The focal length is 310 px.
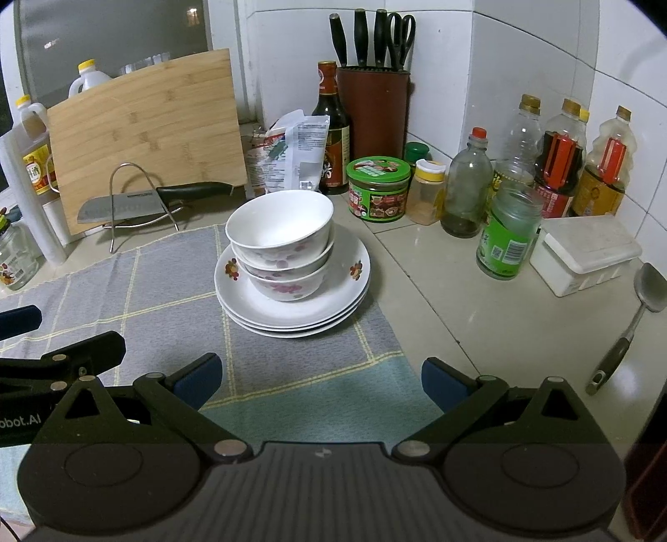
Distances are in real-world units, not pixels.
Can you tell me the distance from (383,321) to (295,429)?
0.157m

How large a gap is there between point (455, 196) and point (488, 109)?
15.3 centimetres

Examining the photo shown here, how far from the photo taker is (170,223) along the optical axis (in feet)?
1.705

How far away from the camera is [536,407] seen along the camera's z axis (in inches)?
2.43

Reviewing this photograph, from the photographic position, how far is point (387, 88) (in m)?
0.436

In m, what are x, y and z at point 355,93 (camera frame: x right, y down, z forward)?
(0.054, -0.316, 0.442)

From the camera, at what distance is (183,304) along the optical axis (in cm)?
37.7

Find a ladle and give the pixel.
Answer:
[613,360]

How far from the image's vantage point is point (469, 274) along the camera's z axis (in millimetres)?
402

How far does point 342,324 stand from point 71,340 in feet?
1.263

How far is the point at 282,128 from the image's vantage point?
1.636 ft

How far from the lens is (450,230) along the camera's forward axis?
18.20 inches

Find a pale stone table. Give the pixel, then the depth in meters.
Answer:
[492,325], 0.339 meters

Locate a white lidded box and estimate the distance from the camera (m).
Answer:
[584,254], 0.316 m

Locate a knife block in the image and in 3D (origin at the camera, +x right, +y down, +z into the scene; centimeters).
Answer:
[373,113], at (8.7, -29.1, 46.7)

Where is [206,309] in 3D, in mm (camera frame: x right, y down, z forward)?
(-145, 32, 370)

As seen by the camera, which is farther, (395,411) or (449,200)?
(449,200)

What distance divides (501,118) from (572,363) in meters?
0.372

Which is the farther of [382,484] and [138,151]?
[138,151]

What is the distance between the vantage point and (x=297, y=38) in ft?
1.420

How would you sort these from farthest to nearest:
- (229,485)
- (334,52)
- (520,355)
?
(334,52)
(520,355)
(229,485)
